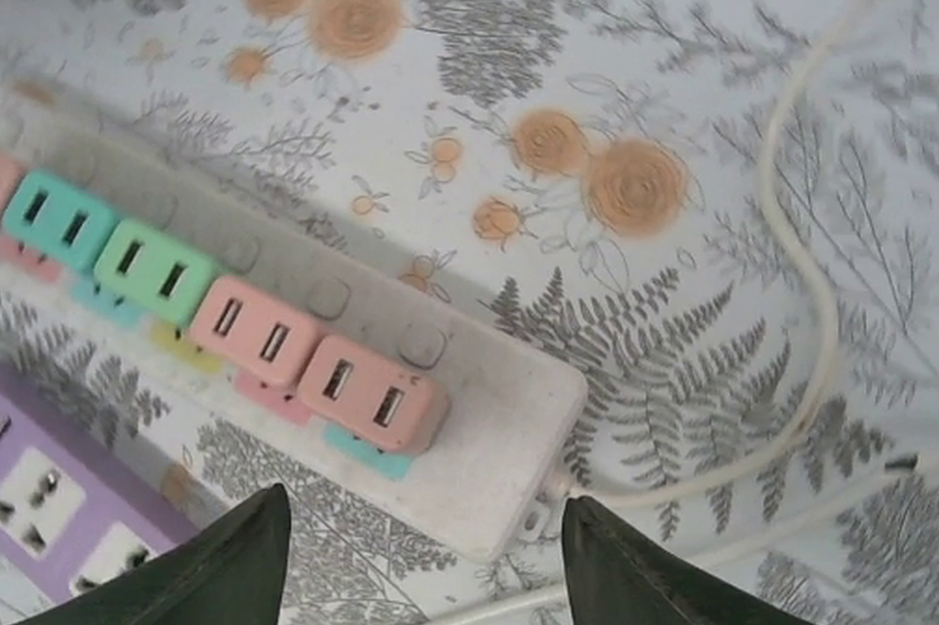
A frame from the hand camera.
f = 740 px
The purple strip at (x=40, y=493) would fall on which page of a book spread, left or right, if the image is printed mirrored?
right

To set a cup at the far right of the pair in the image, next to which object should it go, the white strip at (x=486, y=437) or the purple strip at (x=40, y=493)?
the white strip

